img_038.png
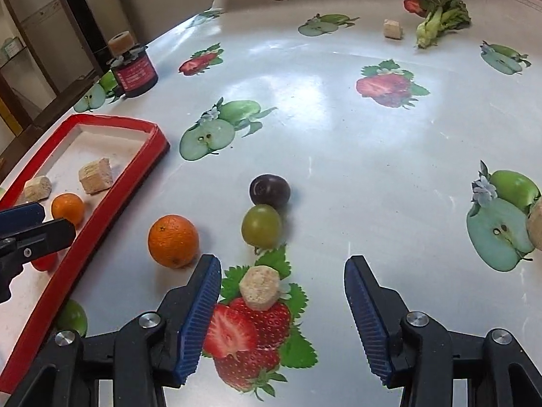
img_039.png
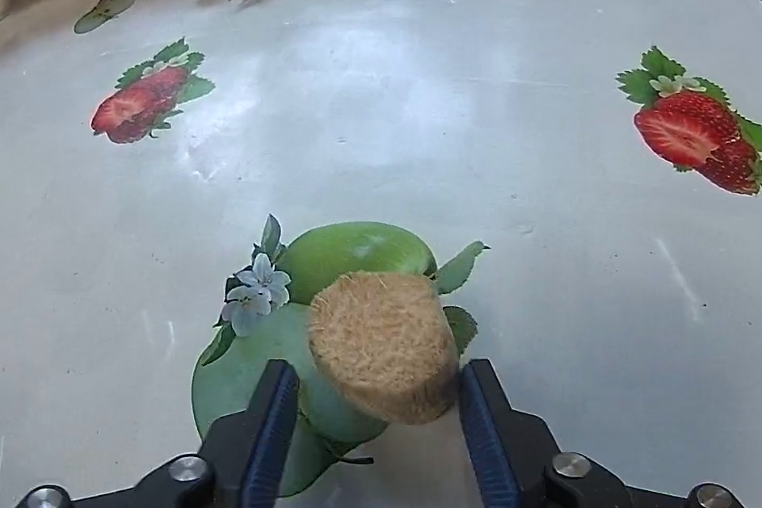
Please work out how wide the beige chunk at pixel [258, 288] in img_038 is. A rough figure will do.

1 in

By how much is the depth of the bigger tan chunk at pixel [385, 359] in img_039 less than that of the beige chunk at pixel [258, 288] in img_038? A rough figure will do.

2 in

